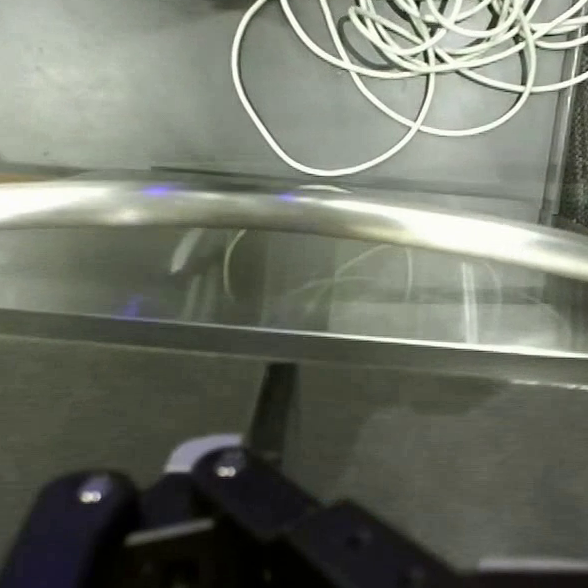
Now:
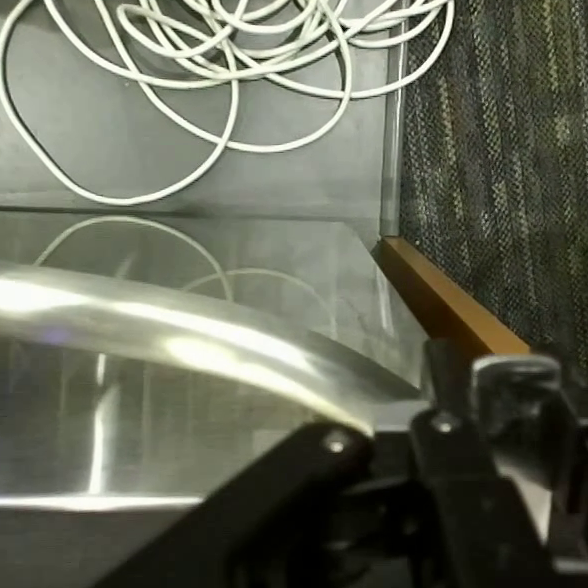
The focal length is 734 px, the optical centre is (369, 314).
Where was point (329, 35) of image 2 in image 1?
[516, 37]
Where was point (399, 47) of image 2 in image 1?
[574, 49]
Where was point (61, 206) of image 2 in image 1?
[274, 175]
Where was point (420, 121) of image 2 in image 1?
[587, 114]
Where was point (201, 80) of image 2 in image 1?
[402, 72]
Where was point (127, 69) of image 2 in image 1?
[341, 60]
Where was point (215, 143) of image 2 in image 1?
[409, 126]
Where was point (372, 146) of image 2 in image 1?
[542, 135]
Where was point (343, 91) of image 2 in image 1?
[524, 86]
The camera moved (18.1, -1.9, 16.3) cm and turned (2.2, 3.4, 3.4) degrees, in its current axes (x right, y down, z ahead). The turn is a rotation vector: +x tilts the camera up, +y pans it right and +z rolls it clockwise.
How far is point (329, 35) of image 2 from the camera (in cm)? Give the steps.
In image 1: (516, 37)
Lens distortion: small
Without the rotation = (516, 37) rotated by (-2.2, -3.4, -3.4) degrees = (454, 64)
Disparity in x = 454 − 329 = 125 px
Pixels from centre = 454 − 369 = 85 px
Depth = (focal length × move right − pixels from centre × move ahead) / disparity = (734 × 18.1 − 85 × 16.3) / 125 = (13285.4 − 1385.5) / 125 = 11899.9 / 125 = 95.2 cm
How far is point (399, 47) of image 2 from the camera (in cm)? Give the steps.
In image 1: (574, 49)
Lens distortion: small
Without the rotation = (574, 49) rotated by (-2.2, -3.4, -3.4) degrees = (511, 74)
Disparity in x = 511 − 399 = 112 px
Pixels from centre = 511 − 369 = 142 px
Depth = (focal length × move right − pixels from centre × move ahead) / disparity = (734 × 18.1 − 142 × 16.3) / 112 = (13285.4 − 2314.6) / 112 = 10970.8 / 112 = 98.0 cm
